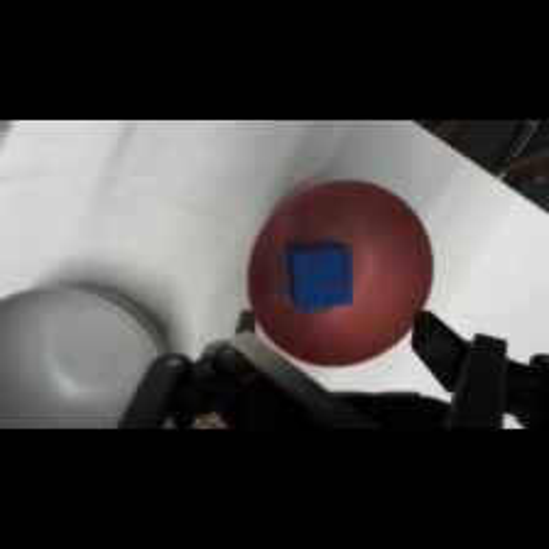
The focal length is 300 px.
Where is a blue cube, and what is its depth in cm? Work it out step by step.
Location: (319, 278)
Opposite edges: (287, 276), (351, 276)
Span in the image = 351 − 287 = 64 px
Physical span ≈ 6.1 cm
Depth = focal length × physical span ÷ span in the image = 300 × 6.1 ÷ 64 = 28.6 cm
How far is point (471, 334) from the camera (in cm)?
36.2
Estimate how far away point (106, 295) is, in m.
0.27
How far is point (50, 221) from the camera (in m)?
0.29
